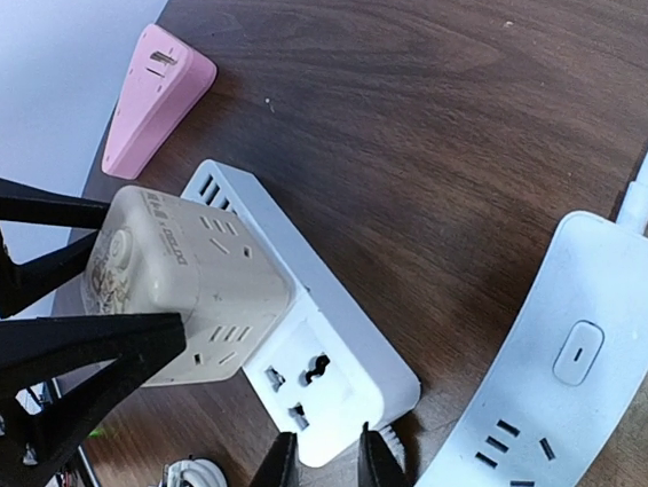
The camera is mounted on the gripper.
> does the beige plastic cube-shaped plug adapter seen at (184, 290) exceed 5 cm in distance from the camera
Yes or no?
Yes.
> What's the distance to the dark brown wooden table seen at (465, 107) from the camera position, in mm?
The depth is 150 mm.
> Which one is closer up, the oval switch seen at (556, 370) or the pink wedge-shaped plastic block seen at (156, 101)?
Should be the oval switch.
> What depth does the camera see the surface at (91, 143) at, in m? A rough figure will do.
About 0.41 m from the camera.
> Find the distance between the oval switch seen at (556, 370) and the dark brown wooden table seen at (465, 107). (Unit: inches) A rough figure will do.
approx 4 in
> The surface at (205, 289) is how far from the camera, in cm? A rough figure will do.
It's about 11 cm away.
